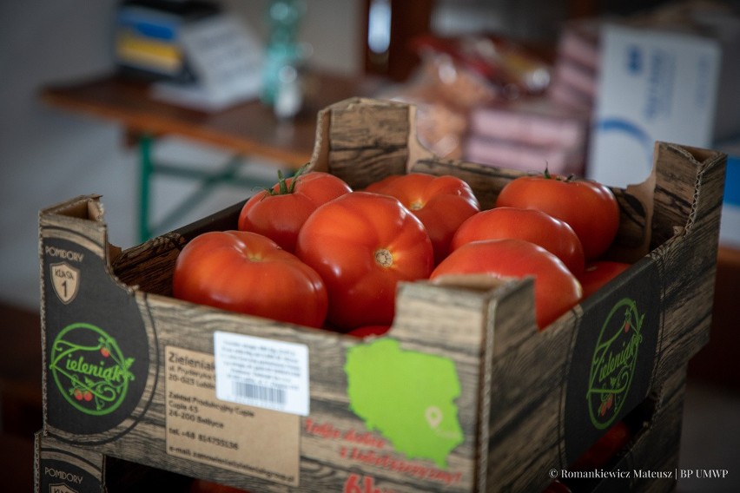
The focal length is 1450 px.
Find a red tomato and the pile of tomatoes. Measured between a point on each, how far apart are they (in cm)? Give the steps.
Red tomato: at (518, 266), depth ≈ 85.7 cm
Pile of tomatoes: at (399, 242), depth ≈ 91.1 cm
Difference in the image plane ≈ 7.1 cm
Depth difference = 91.1 − 85.7 = 5.4 cm
Total distance = √(difference in the image plane² + depth difference²) = √(7.1² + 5.4²) = 8.9 cm
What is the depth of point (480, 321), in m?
0.791
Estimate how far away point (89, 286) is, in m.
0.870
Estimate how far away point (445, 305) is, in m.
0.797
